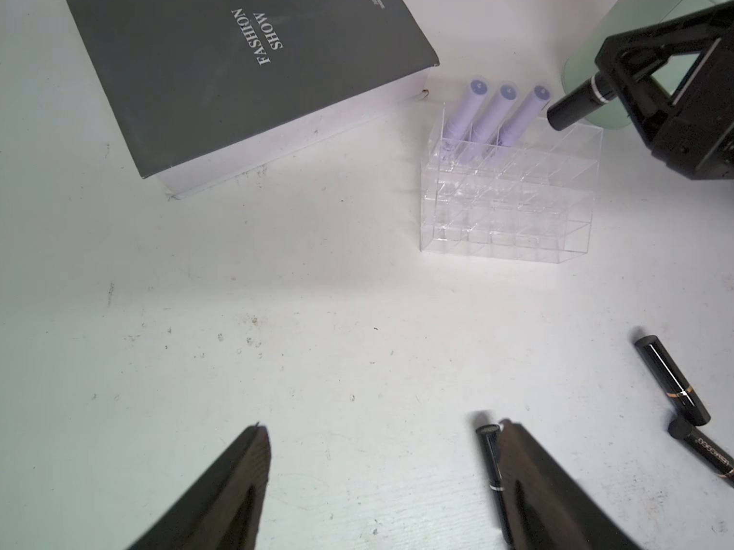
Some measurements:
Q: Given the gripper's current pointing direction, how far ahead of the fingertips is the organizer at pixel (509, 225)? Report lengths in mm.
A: It's 241 millimeters.
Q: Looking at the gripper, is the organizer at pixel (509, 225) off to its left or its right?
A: Right, no doubt.
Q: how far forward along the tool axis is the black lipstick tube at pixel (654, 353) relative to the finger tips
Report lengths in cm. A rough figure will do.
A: Around 17 centimeters forward.
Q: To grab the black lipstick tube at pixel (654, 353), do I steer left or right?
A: Right, as far as I can tell.
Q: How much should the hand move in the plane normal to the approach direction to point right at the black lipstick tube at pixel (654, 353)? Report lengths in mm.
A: It's 250 millimeters right and 125 millimeters down.
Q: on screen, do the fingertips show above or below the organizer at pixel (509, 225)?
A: In the camera image, the fingertips are below the organizer at pixel (509, 225).
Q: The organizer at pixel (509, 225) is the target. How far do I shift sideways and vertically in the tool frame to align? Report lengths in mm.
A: It's 124 millimeters right and 33 millimeters down in the gripper's frame.
